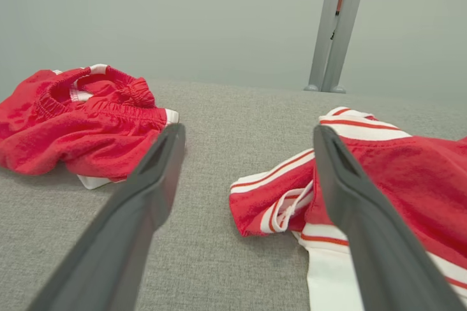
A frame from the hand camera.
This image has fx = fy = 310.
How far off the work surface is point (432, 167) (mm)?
It's 59 millimeters up.
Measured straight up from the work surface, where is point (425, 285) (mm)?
It's 141 millimeters up.
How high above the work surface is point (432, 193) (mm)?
It's 42 millimeters up.
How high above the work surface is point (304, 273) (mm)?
It's 0 millimeters up.
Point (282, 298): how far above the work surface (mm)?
It's 0 millimeters up.
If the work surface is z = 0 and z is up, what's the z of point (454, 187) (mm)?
It's 50 millimeters up.
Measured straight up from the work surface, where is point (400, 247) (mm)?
It's 140 millimeters up.
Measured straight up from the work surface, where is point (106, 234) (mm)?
Its height is 137 millimeters.
